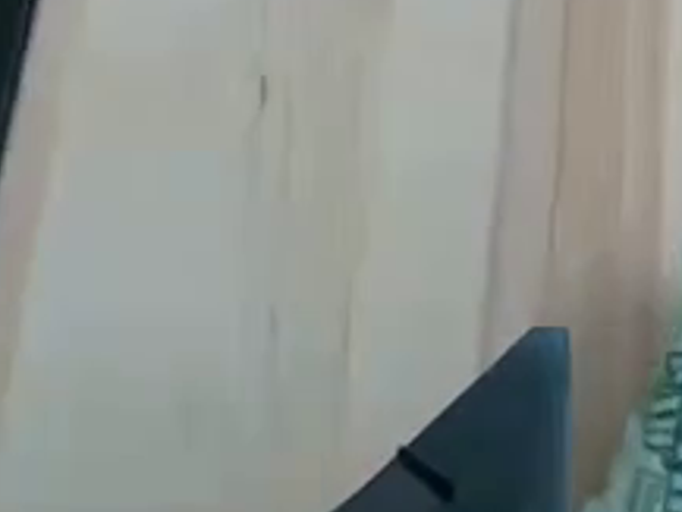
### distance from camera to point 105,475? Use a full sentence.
Seen from the camera, point 105,475 lies at a depth of 14.9 centimetres.

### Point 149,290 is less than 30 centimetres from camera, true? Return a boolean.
True

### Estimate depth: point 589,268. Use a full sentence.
The photo places point 589,268 at a depth of 14.9 centimetres.

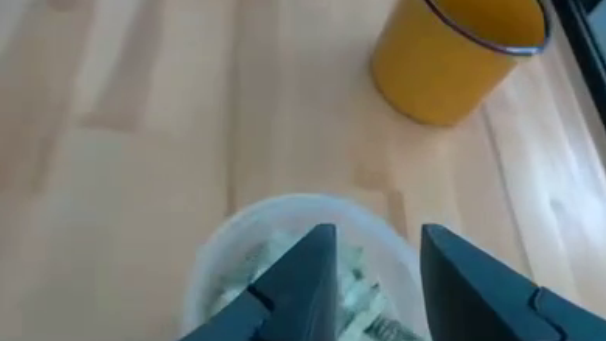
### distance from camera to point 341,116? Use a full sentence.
Seen from the camera, point 341,116 lies at a depth of 37.2 centimetres.

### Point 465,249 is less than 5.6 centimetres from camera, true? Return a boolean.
False

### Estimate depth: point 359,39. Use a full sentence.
The photo places point 359,39 at a depth of 42.2 centimetres.

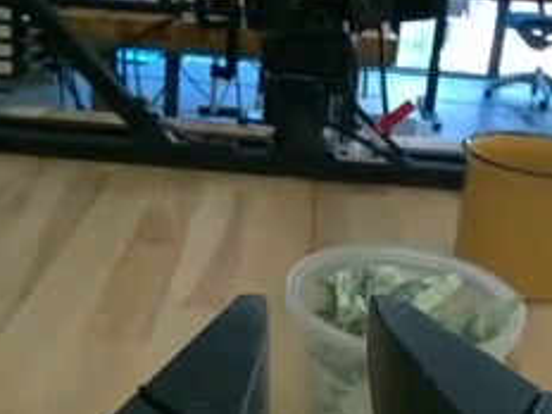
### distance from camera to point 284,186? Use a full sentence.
Seen from the camera, point 284,186 lies at a depth of 73.6 centimetres.

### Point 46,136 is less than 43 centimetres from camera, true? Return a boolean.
False

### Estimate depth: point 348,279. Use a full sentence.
The photo places point 348,279 at a depth of 37.9 centimetres.

